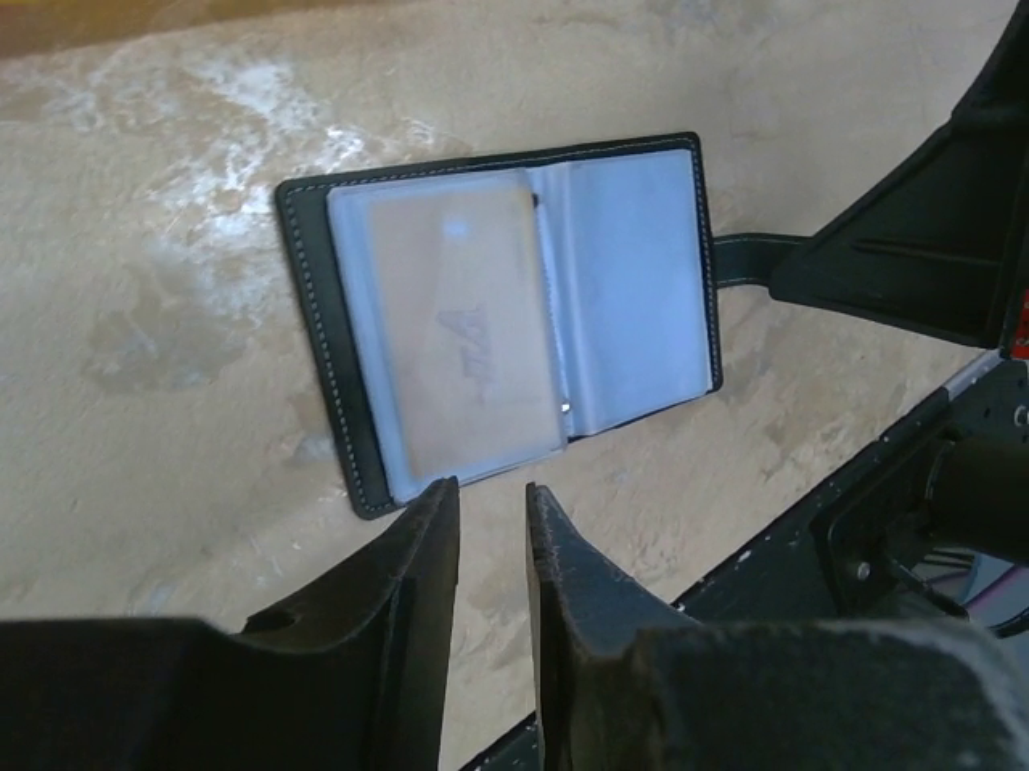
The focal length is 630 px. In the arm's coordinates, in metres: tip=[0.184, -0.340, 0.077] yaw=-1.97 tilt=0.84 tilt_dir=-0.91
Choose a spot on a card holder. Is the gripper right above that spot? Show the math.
Card holder: at (505, 305)
Spot straight below the gripper: (410, 446)
Offset right in the picture ≈ 0.031 m
Offset up in the picture ≈ 0.044 m
Picture right, in the arm's axes = (cos(yaw), sin(yaw)) = (cos(-1.97), sin(-1.97)) = (-0.389, -0.921)
Picture up, in the arm's axes = (-sin(yaw), cos(yaw)) = (0.921, -0.389)
Move = offset right × picture right + offset up × picture up = 0.031 × (-0.389, -0.921) + 0.044 × (0.921, -0.389) = (0.028, -0.046) m
Goal = tip + move = (0.184, -0.340) + (0.028, -0.046) = (0.212, -0.386) m
Distance to move = √(0.028² + (-0.046)²) = 0.054 m
Lined up (within 0.02 m)? 0.054 ≥ 0.02, so no
